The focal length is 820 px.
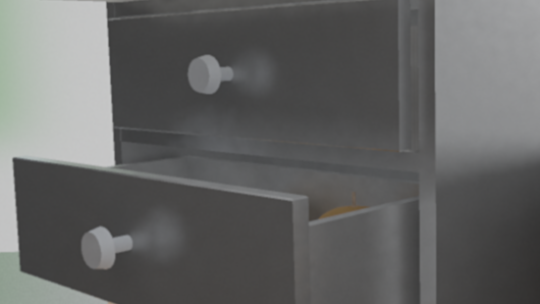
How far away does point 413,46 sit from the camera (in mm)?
503

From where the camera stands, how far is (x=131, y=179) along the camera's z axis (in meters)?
0.545

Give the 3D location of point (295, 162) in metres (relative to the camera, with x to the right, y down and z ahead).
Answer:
(0.026, 0.011, 0.811)

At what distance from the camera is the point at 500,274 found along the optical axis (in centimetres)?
55.4

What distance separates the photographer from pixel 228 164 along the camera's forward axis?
28.69 inches

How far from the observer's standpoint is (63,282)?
62.6cm

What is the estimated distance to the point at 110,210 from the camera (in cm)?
56.8

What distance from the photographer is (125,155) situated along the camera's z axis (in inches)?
29.29

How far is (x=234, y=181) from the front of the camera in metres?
0.725

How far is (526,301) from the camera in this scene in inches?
22.87
